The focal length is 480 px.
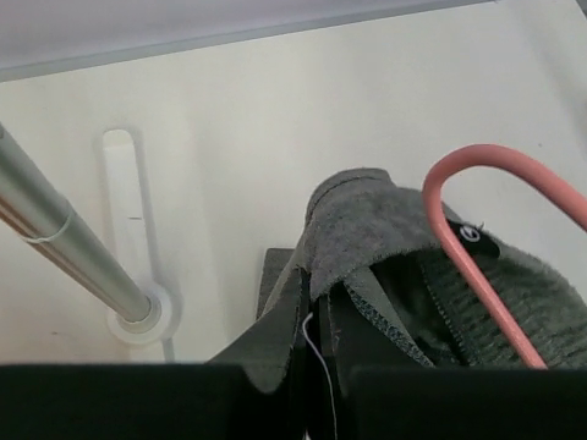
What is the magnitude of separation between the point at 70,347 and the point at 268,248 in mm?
194

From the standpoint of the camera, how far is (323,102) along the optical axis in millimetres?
534

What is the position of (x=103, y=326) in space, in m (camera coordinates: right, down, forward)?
(-0.168, 0.095, 0.431)

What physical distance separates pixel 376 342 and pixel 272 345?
1.9 cm

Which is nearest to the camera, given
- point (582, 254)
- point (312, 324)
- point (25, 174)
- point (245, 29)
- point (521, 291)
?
point (312, 324)

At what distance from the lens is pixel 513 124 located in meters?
0.543

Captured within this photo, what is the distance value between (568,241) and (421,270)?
430mm

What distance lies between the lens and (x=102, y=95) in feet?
1.693

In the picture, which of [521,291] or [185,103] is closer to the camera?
[521,291]

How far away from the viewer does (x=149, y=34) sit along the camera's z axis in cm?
54.2

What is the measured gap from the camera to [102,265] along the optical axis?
0.262 metres

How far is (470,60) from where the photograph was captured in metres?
0.572

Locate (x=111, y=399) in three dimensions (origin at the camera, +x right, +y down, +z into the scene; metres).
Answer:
(-0.012, 0.012, 0.033)

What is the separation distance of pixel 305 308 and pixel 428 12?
0.587 meters

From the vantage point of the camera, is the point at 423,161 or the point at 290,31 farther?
the point at 290,31

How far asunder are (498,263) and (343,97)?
16.94 inches

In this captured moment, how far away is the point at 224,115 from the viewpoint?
0.518m

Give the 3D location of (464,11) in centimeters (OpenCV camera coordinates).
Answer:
(22.0, -26.9, 60.0)

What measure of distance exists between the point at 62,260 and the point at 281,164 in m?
0.302

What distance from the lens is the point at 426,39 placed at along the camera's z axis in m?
0.577

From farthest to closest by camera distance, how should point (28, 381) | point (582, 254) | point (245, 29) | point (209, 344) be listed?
1. point (245, 29)
2. point (582, 254)
3. point (209, 344)
4. point (28, 381)

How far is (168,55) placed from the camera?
54.0cm

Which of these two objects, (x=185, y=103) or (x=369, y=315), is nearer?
(x=369, y=315)
